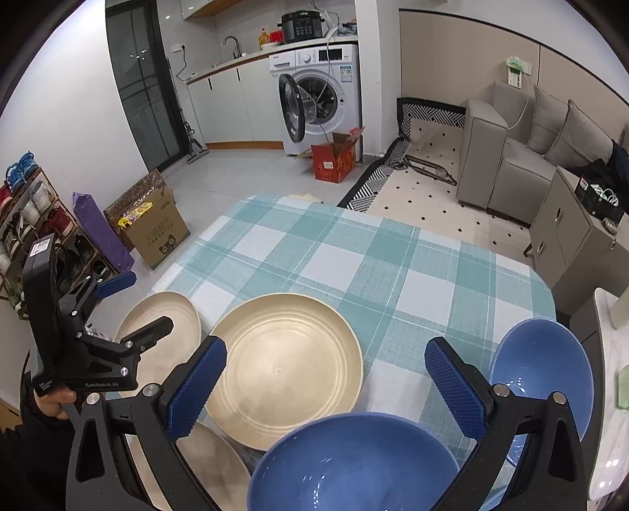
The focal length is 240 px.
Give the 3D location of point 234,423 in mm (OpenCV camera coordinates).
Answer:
(-106, 173, 223)

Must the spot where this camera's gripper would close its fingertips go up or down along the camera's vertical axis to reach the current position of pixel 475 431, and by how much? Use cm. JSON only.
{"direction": "down", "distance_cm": 1.9}

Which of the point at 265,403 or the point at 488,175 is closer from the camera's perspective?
the point at 265,403

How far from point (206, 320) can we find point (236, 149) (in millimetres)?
2280

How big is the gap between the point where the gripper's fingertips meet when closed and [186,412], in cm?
8.3

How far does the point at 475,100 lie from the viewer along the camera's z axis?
1.099 meters

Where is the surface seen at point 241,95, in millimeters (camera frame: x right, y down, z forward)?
(-710, -1482, 1526)

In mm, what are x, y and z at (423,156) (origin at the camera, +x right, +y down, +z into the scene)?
(733, -868, 1557)

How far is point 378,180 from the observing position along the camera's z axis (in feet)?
4.468

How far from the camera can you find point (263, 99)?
149.6cm

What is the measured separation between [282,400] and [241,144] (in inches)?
92.67

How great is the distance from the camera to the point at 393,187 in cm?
130.7

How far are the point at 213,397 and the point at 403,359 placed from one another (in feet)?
0.776

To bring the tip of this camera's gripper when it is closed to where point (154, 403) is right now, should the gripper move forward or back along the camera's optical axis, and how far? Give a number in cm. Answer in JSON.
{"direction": "back", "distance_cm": 7.3}

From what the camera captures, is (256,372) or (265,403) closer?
(265,403)

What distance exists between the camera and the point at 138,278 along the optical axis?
1.052 m

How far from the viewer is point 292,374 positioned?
10.71 inches

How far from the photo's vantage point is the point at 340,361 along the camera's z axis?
0.269 meters

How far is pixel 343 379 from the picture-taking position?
25.4cm

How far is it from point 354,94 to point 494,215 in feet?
3.547

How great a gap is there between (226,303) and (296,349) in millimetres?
137

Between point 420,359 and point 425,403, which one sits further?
point 420,359

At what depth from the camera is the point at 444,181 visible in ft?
4.369

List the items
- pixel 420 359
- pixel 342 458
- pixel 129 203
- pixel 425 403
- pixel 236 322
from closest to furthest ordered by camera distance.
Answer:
pixel 342 458 → pixel 425 403 → pixel 420 359 → pixel 236 322 → pixel 129 203

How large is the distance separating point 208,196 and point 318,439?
1.710 m

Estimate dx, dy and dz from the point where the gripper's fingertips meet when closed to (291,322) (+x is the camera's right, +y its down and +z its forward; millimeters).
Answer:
(-48, 30, 187)

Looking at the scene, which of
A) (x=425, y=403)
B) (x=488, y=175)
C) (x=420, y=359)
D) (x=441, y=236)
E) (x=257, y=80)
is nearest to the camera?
(x=425, y=403)
